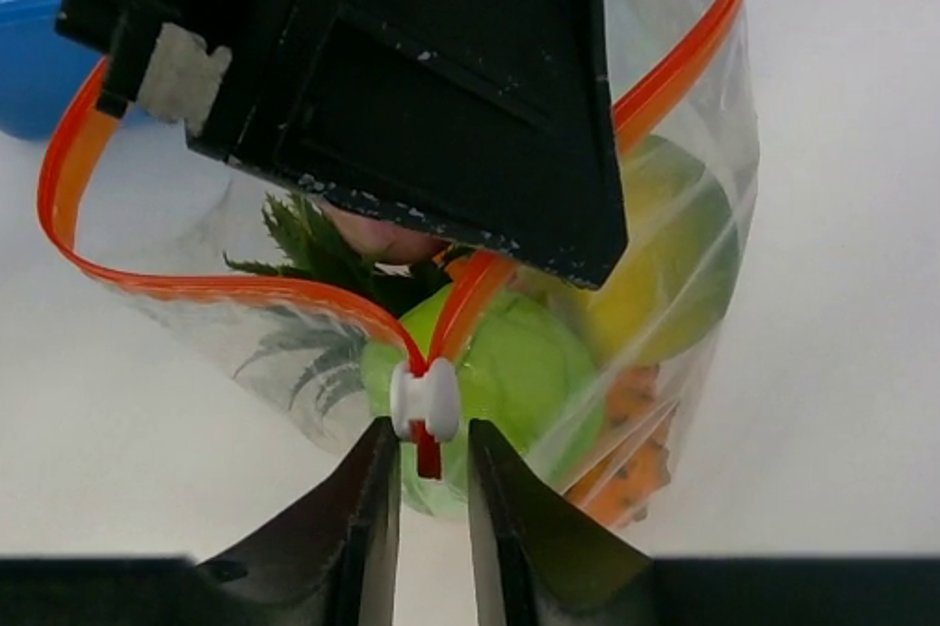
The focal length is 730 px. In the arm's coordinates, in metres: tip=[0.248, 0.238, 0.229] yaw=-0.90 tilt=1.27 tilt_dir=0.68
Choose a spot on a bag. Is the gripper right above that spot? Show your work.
Bag: at (587, 376)
Where the gripper would land: (431, 437)
Error right in the picture: about 0.040 m
Error up in the picture: about 0.027 m
Picture right, in the arm's axes = (cos(yaw), sin(yaw)) = (cos(-0.90), sin(-0.90)) = (0.622, -0.783)
Picture up, in the arm's axes = (-sin(yaw), cos(yaw)) = (0.783, 0.622)
Move = error right * picture right + error up * picture up = 0.040 * (0.622, -0.783) + 0.027 * (0.783, 0.622) = (0.046, -0.015) m
New position = tip + move = (0.248, 0.238) + (0.046, -0.015) = (0.294, 0.223) m
Length of the move = sqrt(0.046^2 + (-0.015)^2) = 0.048 m
Lined up (within 0.02 m)? 0.048 >= 0.02, so no
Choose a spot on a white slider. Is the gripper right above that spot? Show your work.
White slider: at (430, 398)
Where the gripper would land: (431, 437)
Error right in the picture: about 0.000 m
Error up in the picture: about 0.004 m
Picture right, in the arm's axes = (cos(yaw), sin(yaw)) = (cos(-0.90), sin(-0.90)) = (0.622, -0.783)
Picture up, in the arm's axes = (-sin(yaw), cos(yaw)) = (0.783, 0.622)
Move = error right * picture right + error up * picture up = 0.000 * (0.622, -0.783) + 0.004 * (0.783, 0.622) = (0.003, 0.002) m
New position = tip + move = (0.248, 0.238) + (0.003, 0.002) = (0.251, 0.240) m
Length of the move = sqrt(0.003^2 + 0.002^2) = 0.004 m
Lined up (within 0.02 m)? 0.004 < 0.02, so yes
